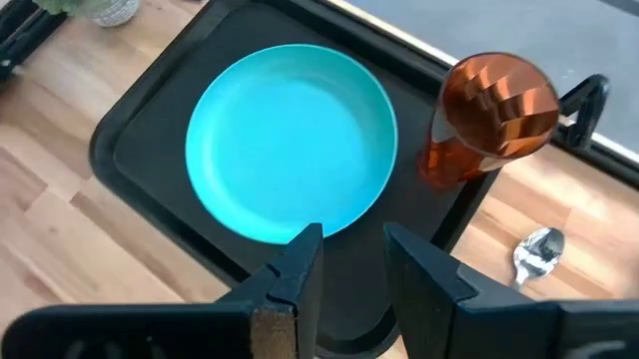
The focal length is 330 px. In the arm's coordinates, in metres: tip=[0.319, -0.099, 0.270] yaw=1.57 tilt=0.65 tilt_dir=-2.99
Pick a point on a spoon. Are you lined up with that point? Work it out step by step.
Spoon: pixel (540, 248)
Going straight down, the gripper lands at: (362, 262)
Gap right in the image ~ 0.198 m
Gap up in the image ~ 0.014 m
Image right, in the arm's axes = (cos(yaw), sin(yaw)) = (cos(1.57), sin(1.57)) = (0.001, 1.000)
Image up, in the arm's axes = (-sin(yaw), cos(yaw)) = (-1.000, 0.001)
Move = gap right * image right + gap up * image up = 0.198 * (0.001, 1.000) + 0.014 * (-1.000, 0.001) = (-0.014, 0.198) m
New position = tip + move = (0.319, -0.099) + (-0.014, 0.198) = (0.305, 0.099) m
Distance to move = sqrt((-0.014)**2 + 0.198**2) = 0.198 m
Lined up (within 0.02 m)? 0.198 >= 0.02, so no
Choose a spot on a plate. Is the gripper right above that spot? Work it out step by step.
Plate: pixel (292, 134)
Going straight down, the gripper lands at: (362, 262)
Gap right in the image ~ -0.085 m
Gap up in the image ~ 0.160 m
Image right, in the arm's axes = (cos(yaw), sin(yaw)) = (cos(1.57), sin(1.57)) = (0.001, 1.000)
Image up, in the arm's axes = (-sin(yaw), cos(yaw)) = (-1.000, 0.001)
Move = gap right * image right + gap up * image up = -0.085 * (0.001, 1.000) + 0.160 * (-1.000, 0.001) = (-0.160, -0.085) m
New position = tip + move = (0.319, -0.099) + (-0.160, -0.085) = (0.159, -0.184) m
Distance to move = sqrt((-0.160)**2 + (-0.085)**2) = 0.181 m
Lined up (within 0.02 m)? 0.181 >= 0.02, so no
